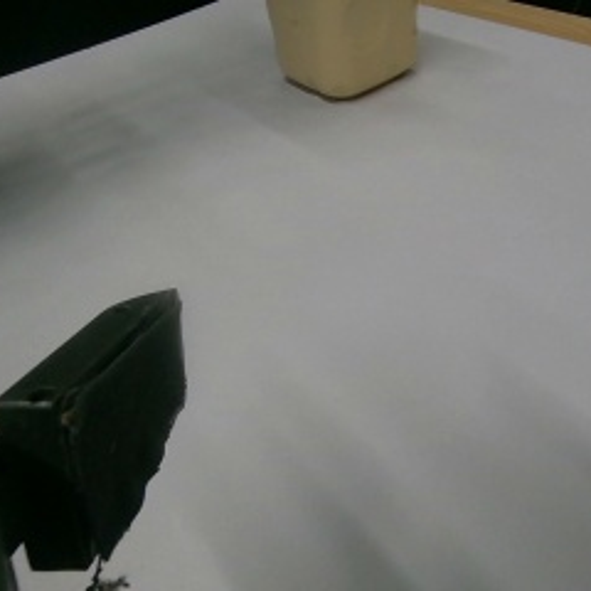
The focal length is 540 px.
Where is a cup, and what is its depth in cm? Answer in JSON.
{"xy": [343, 43], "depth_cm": 33.5}
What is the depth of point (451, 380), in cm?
20.0
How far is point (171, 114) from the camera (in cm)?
38.5
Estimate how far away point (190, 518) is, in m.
0.175
